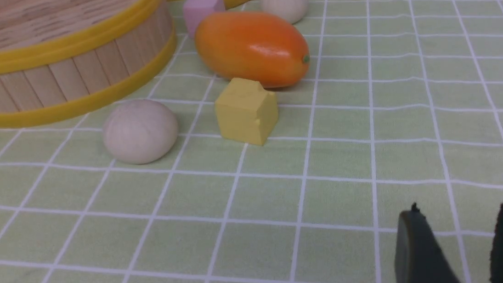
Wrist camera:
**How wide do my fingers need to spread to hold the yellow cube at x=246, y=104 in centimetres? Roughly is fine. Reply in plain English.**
Something like 5 centimetres.

